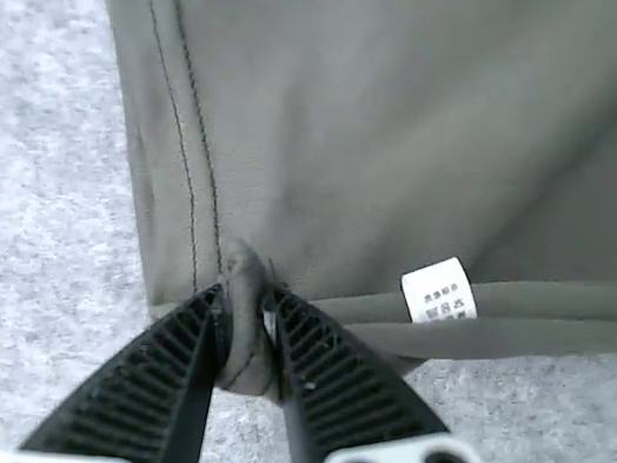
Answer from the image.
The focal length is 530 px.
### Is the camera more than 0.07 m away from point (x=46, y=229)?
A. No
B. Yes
B.

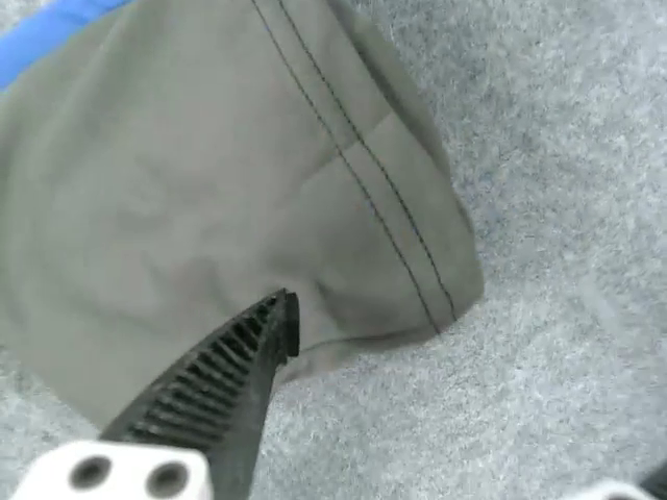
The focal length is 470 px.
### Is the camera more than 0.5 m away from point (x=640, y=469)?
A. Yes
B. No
B.

